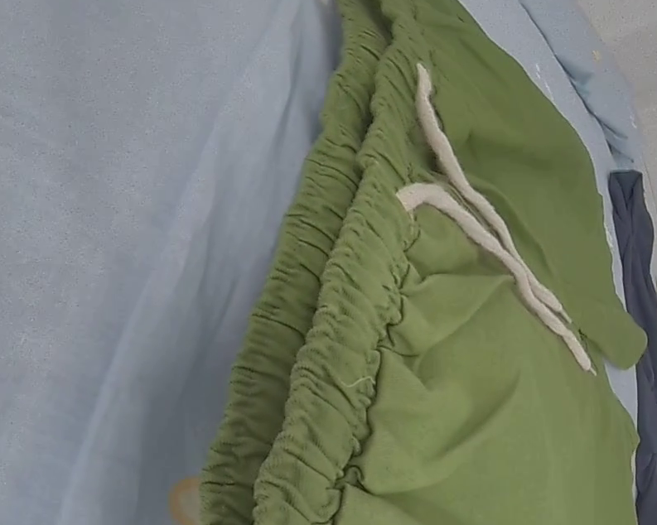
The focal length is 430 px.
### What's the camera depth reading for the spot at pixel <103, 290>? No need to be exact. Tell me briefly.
About 98 millimeters from the camera.

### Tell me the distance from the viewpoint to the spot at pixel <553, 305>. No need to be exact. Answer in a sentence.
I'd estimate 265 millimeters.

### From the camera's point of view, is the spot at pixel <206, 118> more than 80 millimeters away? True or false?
True

